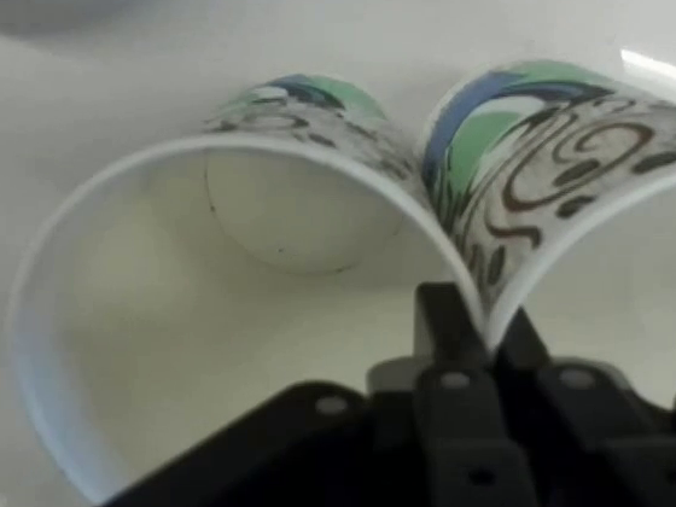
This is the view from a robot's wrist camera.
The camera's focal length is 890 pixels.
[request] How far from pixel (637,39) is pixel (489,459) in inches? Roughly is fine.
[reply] ~8 inches.
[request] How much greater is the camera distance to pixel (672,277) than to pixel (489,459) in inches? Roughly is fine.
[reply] ~4 inches.
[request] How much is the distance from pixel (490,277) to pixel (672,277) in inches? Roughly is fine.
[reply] ~3 inches.
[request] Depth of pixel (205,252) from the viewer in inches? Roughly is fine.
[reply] ~10 inches.
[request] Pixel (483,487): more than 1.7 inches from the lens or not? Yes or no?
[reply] Yes.
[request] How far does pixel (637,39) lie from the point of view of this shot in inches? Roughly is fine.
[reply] ~10 inches.
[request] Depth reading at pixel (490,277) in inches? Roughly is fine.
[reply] ~6 inches.
